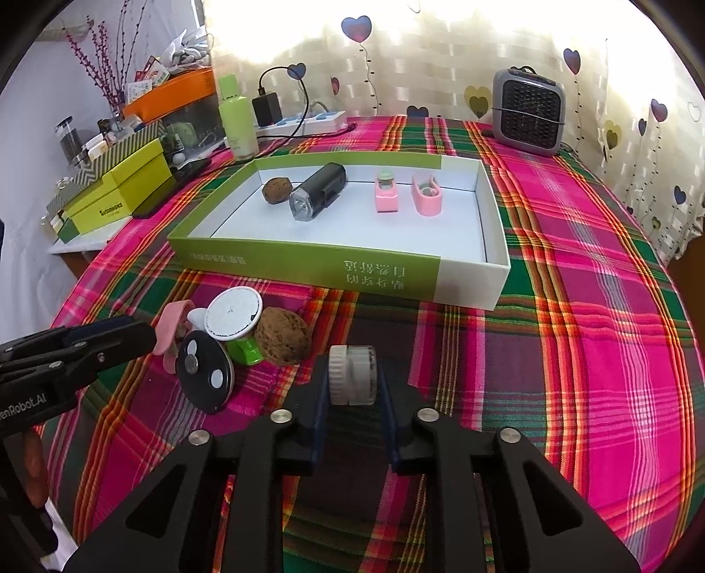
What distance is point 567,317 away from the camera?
13.1 cm

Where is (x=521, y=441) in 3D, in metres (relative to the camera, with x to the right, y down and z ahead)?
(0.050, 0.042, 0.059)

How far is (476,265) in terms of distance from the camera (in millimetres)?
123

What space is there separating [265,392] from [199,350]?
0.043m

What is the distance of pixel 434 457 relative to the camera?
0.203ft

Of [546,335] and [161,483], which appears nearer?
[161,483]

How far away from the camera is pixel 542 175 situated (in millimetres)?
257

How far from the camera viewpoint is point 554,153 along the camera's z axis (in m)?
0.288

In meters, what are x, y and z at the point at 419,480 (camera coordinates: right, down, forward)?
(0.030, 0.080, 0.095)

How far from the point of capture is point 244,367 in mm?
142

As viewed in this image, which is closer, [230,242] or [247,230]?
[230,242]

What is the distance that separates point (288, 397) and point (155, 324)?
158 millimetres

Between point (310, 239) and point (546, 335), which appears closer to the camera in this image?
point (546, 335)

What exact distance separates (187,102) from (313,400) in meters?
0.670

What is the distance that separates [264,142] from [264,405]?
1.604ft

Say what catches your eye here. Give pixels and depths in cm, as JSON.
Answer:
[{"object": "small white ribbed jar", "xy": [353, 366], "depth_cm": 11.0}, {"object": "green box tray", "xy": [309, 265], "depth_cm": 15.8}, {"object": "dark round disc", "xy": [205, 370], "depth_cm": 12.4}, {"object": "walnut", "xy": [282, 336], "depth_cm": 12.1}, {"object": "pink clip", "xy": [170, 322], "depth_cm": 14.3}, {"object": "grey heater", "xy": [528, 113], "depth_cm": 26.4}]

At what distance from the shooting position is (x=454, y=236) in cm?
19.0

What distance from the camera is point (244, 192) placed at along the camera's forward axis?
264 mm
